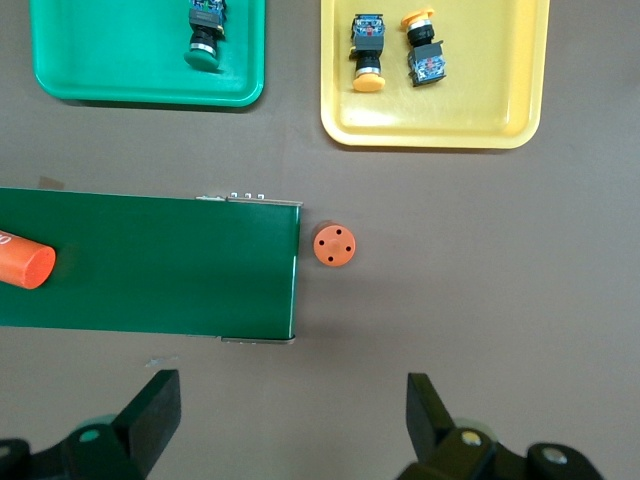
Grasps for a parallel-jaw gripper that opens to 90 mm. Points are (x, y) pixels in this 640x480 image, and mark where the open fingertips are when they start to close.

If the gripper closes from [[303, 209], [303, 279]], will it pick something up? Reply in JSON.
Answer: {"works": false, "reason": "slips"}

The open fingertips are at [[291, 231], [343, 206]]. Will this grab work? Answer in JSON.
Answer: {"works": false, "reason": "slips"}

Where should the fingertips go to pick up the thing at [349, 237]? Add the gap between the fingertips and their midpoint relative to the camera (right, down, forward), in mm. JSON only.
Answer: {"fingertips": [[308, 257], [356, 227]], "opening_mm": 65, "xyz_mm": [11, 1, 447]}

